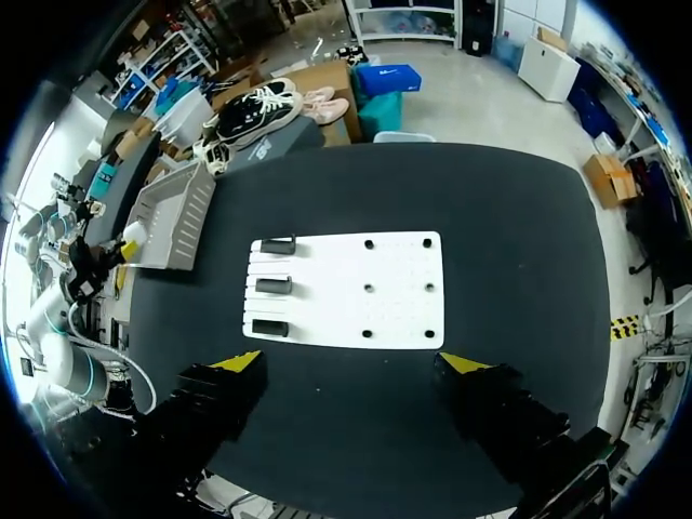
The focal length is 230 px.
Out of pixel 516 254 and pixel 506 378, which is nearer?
pixel 506 378

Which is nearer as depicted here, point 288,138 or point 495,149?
point 495,149

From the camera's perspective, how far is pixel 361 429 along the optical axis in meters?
0.269

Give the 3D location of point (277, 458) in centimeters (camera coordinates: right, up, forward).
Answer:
(-12.6, -32.1, 27.7)

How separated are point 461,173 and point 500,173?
0.255 feet

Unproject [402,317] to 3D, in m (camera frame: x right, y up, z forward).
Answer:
(0.067, -0.060, 0.287)

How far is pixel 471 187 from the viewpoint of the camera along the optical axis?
313 mm

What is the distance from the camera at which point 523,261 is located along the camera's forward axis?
0.886 feet

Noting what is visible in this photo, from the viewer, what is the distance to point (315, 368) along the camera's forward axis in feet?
0.992

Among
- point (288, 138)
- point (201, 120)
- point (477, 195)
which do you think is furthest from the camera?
point (201, 120)

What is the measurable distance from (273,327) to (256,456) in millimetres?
265

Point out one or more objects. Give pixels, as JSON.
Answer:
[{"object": "basket", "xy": [173, 216]}]

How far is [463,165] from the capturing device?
1.066 ft

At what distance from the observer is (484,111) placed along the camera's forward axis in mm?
1197

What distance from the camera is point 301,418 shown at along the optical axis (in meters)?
0.289

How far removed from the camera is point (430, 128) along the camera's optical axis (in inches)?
48.68

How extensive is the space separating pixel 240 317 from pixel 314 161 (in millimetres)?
308

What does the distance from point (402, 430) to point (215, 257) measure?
439 mm
